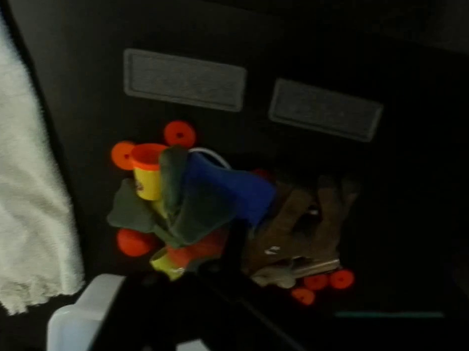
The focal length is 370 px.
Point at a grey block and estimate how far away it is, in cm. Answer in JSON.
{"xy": [164, 77], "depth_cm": 39.1}
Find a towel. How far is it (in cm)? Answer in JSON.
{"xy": [18, 246], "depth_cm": 48.7}
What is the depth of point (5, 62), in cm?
38.0
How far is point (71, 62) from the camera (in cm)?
38.6
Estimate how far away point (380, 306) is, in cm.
57.4
